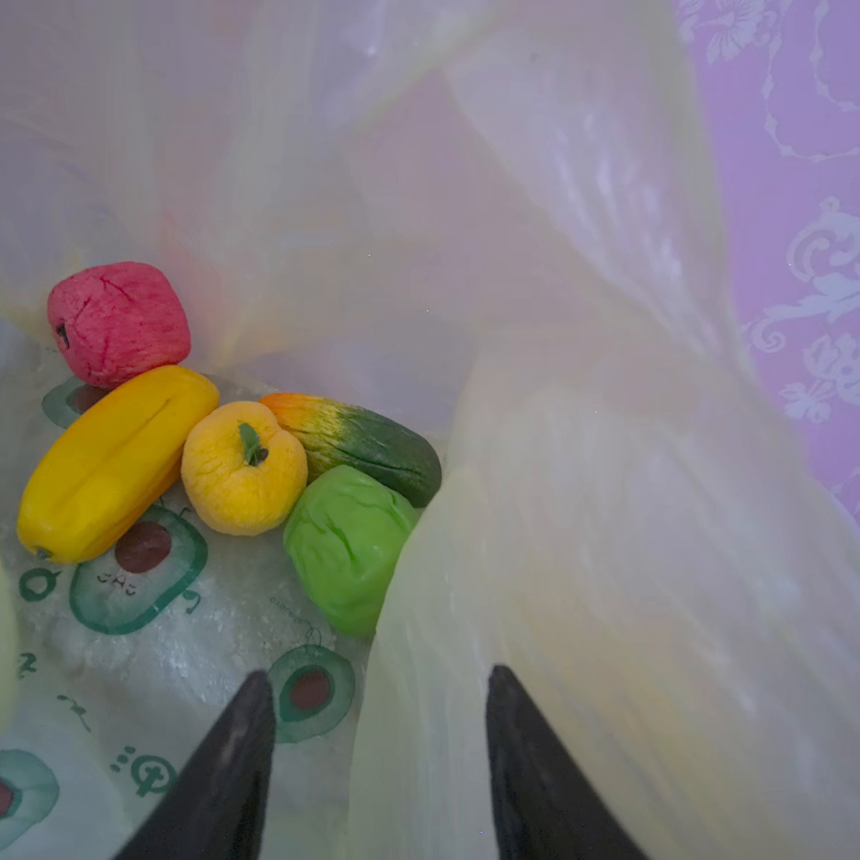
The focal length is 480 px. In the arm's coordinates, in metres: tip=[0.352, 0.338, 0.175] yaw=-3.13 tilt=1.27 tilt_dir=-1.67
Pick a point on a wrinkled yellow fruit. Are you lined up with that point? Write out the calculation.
Wrinkled yellow fruit: pixel (241, 467)
Going straight down, the gripper lands at: (247, 823)
Gap right in the image ≈ -0.035 m
Gap up in the image ≈ 0.123 m
Image right, in the arm's axes = (cos(yaw), sin(yaw)) = (cos(-3.13), sin(-3.13)) = (-1.000, -0.012)
Image up, in the arm's axes = (-sin(yaw), cos(yaw)) = (0.012, -1.000)
Move = gap right * image right + gap up * image up = -0.035 * (-1.000, -0.012) + 0.123 * (0.012, -1.000) = (0.036, -0.123) m
Goal = tip + move = (0.352, 0.338) + (0.036, -0.123) = (0.388, 0.215) m
Distance to move = sqrt(0.036^2 + (-0.123)^2) = 0.128 m
Lined up (within 0.02 m)? 0.128 >= 0.02, so no
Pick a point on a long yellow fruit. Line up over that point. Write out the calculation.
Long yellow fruit: pixel (112, 464)
Going straight down, the gripper lands at: (247, 823)
Gap right in the image ≈ -0.093 m
Gap up in the image ≈ 0.120 m
Image right, in the arm's axes = (cos(yaw), sin(yaw)) = (cos(-3.13), sin(-3.13)) = (-1.000, -0.012)
Image up, in the arm's axes = (-sin(yaw), cos(yaw)) = (0.012, -1.000)
Move = gap right * image right + gap up * image up = -0.093 * (-1.000, -0.012) + 0.120 * (0.012, -1.000) = (0.094, -0.119) m
Goal = tip + move = (0.352, 0.338) + (0.094, -0.119) = (0.446, 0.219) m
Distance to move = sqrt(0.094^2 + (-0.119)^2) = 0.152 m
Lined up before moving (within 0.02 m)? 0.152 >= 0.02, so no
